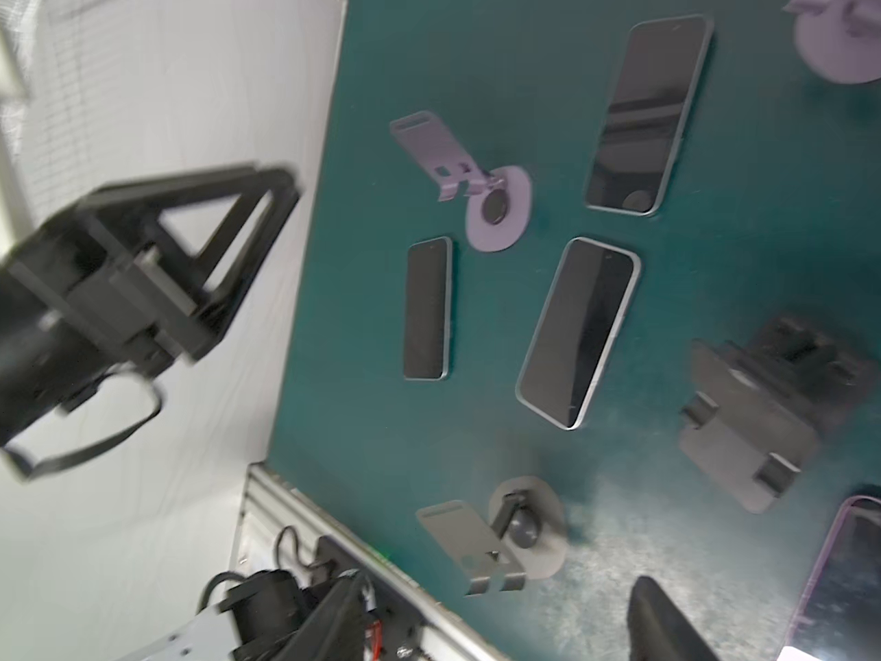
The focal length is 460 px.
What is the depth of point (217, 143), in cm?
63.9
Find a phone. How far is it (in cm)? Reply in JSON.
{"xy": [598, 271], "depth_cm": 39.7}
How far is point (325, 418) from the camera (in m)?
0.629
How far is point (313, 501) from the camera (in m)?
0.625
